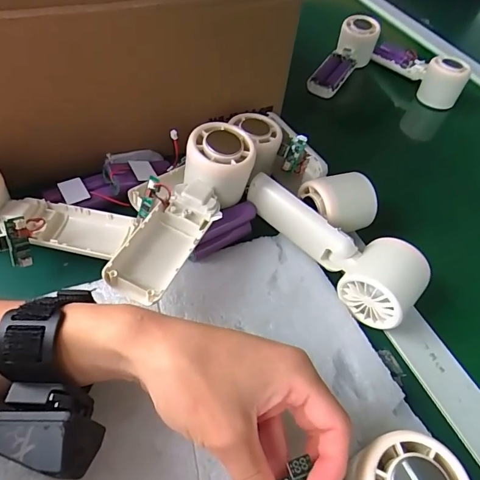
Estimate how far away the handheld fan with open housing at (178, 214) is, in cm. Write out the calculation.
Edge pixels: (242, 130), (113, 289)
Physical size ≈ 15.9 cm
Size in the image = √((242 − 113)² + (289 − 130)²) = 205 px
Focal length ≈ 400 px
Distance from the camera = focal length × physical size / size in the image = 400 × 15.9 / 205 = 31.0 cm
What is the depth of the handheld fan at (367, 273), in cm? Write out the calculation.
Edge pixels: (247, 197), (426, 287)
Physical size ≈ 17.1 cm
Size in the image = √((426 − 247)² + (287 − 197)²) = 200 px
Distance from the camera = focal length × physical size / size in the image = 400 × 17.1 / 200 = 34.2 cm
